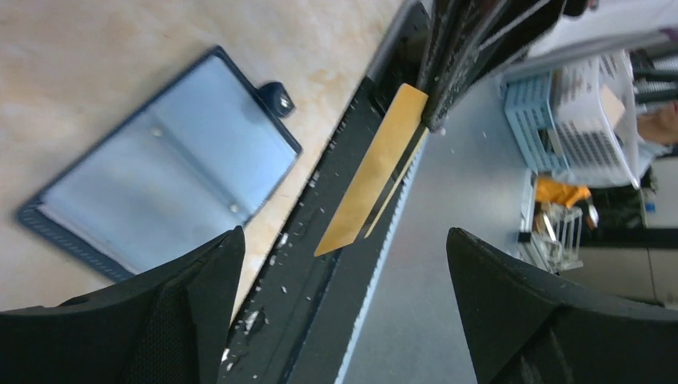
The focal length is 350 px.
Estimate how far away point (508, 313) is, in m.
0.09
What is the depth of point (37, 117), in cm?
17.3
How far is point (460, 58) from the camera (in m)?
0.14
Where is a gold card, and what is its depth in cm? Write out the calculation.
Location: (401, 134)
Edges: (343, 245), (422, 92)
Size in the image = √((422 − 343)² + (245 − 92)²) = 172 px
Physical size ≈ 8.3 cm
Distance from the camera = focal length × physical size / size in the image = 350 × 8.3 / 172 = 16.9 cm
